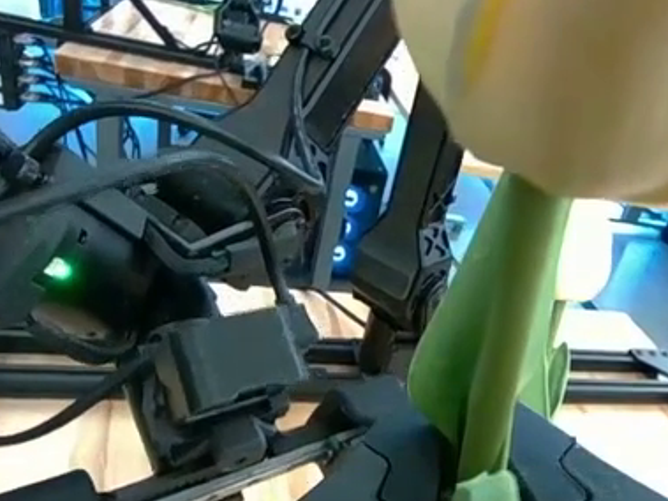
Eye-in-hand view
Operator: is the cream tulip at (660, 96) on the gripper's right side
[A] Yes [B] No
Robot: A
